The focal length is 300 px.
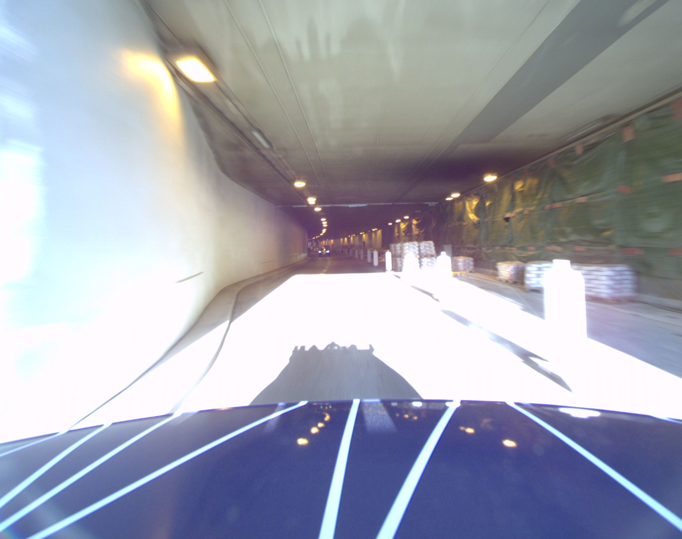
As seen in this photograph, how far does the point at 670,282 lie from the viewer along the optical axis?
5733 mm

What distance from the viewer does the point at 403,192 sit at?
15.5m

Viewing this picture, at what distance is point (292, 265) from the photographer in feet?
83.4

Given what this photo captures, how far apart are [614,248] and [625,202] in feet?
3.81

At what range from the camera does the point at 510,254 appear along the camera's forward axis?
39.1 feet

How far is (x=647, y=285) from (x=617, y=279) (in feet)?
2.03

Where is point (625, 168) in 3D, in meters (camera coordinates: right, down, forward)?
(6.83, -2.43, 6.62)

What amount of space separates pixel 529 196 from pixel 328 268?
14.6 metres

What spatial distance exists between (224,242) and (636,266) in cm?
1243

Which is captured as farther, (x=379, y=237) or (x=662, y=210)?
(x=379, y=237)

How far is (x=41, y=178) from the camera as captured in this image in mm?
2340

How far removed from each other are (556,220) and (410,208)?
13845 mm

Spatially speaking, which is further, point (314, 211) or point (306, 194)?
point (314, 211)

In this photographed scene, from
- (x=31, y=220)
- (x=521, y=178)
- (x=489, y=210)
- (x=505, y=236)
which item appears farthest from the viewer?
(x=489, y=210)

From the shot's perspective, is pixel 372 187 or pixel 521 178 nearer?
pixel 521 178

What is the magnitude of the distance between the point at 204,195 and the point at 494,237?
1196 cm

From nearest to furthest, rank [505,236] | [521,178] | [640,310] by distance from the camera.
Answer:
[640,310] → [521,178] → [505,236]

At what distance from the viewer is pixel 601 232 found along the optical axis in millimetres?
7509

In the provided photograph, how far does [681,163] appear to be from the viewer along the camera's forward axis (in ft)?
17.8

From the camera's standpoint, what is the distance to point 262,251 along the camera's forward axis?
17180 mm

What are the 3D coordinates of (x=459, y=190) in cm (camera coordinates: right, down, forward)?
(633, -420, 1523)

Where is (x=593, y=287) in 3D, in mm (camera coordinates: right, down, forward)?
(5929, 410, 6685)

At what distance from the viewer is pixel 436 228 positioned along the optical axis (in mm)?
22086
